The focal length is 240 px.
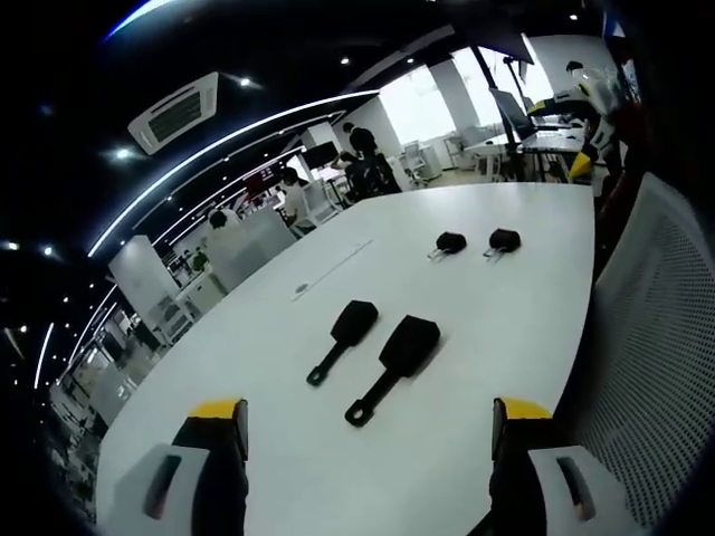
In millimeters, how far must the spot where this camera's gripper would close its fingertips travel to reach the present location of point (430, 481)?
131

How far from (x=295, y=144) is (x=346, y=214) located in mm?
6359

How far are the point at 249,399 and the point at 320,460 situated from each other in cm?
20.3

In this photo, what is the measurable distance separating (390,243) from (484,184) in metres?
0.447

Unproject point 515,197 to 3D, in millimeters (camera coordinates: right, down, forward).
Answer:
(407, -254, 540)

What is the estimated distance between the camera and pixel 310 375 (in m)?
0.330

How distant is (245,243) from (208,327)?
0.515m

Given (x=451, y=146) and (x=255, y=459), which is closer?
(x=255, y=459)

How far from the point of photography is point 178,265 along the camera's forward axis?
439.7 cm

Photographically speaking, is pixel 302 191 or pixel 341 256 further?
pixel 302 191

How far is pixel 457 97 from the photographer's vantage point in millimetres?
3212

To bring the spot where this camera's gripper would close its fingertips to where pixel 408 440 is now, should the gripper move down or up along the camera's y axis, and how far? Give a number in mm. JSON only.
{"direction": "down", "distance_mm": 95}

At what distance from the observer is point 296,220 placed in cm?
283.4

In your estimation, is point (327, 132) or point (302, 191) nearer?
point (302, 191)

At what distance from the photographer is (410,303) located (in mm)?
380

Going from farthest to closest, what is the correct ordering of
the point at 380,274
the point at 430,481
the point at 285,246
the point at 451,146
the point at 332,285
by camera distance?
1. the point at 451,146
2. the point at 285,246
3. the point at 332,285
4. the point at 380,274
5. the point at 430,481

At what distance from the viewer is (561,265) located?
280 millimetres

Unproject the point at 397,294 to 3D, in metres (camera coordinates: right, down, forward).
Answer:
(0.047, 0.012, 0.417)

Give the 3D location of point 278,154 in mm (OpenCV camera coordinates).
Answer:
(-2715, -3924, 5819)

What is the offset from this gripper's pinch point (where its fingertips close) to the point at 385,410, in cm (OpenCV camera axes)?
(1.4, 8.0, 12.6)

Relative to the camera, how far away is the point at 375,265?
54.9 centimetres

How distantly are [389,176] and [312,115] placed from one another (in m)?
3.484

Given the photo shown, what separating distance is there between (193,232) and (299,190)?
444.7 cm

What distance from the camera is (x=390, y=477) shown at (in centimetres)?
17.2

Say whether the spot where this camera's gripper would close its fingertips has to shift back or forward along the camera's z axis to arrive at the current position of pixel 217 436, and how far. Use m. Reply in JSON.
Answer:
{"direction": "back", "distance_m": 0.054}

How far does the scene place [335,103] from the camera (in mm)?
4563

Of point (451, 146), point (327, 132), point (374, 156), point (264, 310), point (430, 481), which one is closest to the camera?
point (430, 481)
